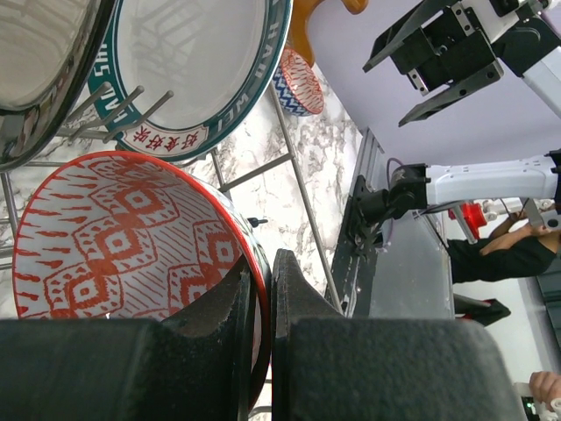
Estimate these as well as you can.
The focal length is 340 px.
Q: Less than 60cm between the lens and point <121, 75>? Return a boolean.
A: true
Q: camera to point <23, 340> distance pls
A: 3.2cm
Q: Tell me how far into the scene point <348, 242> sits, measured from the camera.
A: 64.6cm
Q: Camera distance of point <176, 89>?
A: 26.4cm
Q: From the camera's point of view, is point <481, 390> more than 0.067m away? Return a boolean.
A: false
